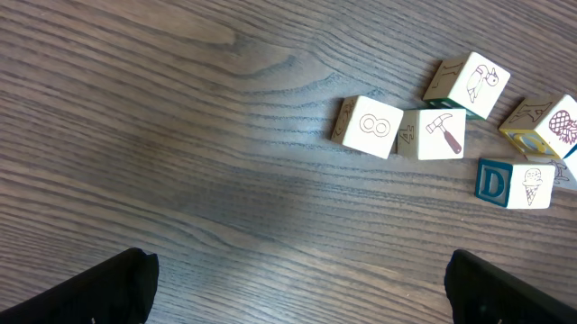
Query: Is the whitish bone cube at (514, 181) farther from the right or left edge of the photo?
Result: Left.
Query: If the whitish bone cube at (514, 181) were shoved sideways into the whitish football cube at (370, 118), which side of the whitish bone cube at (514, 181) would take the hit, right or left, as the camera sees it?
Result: Left.
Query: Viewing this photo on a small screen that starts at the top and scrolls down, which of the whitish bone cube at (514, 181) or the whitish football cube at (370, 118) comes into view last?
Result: The whitish bone cube.
